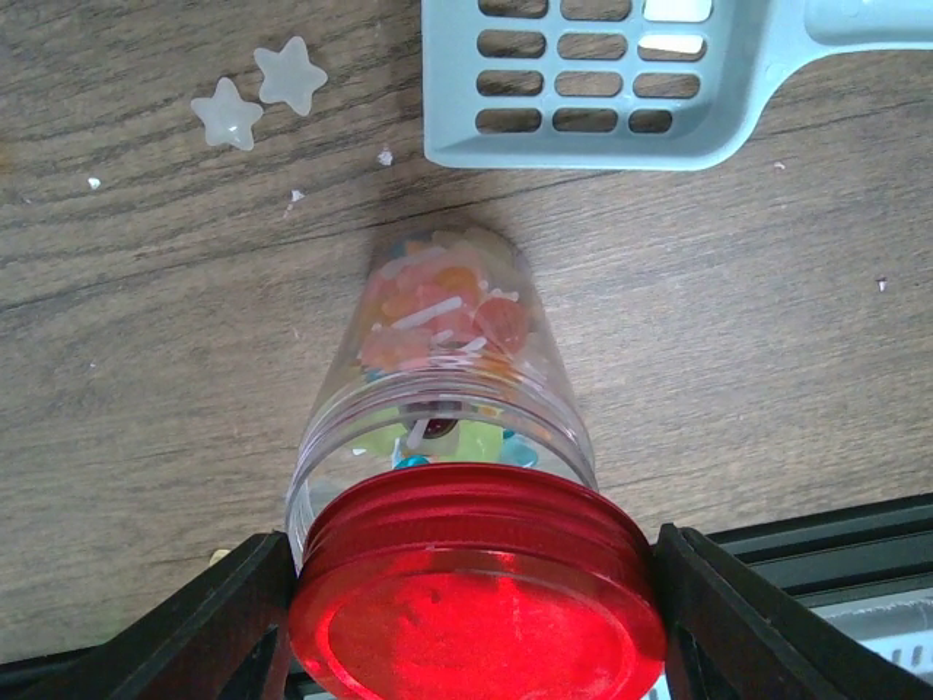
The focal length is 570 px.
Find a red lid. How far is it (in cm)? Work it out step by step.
Pixel: (471, 582)
Endpoints: (299, 581), (649, 581)
Span in the image = 649 - 299 = 350 px
Real span ≈ 5.0 cm
Distance from the camera = focal length * real span / span in the image = 570 * 5.0 / 350 = 8.1 cm
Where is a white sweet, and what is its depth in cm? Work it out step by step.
Pixel: (293, 79)
Endpoints: (265, 80), (324, 72)
Span in the image = sqrt((324 - 265)^2 + (80 - 72)^2) = 60 px
Real span ≈ 1.8 cm
Distance from the camera = focal length * real span / span in the image = 570 * 1.8 / 60 = 17.1 cm
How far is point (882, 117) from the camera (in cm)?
18.7
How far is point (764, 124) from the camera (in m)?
0.187
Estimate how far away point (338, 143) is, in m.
0.188
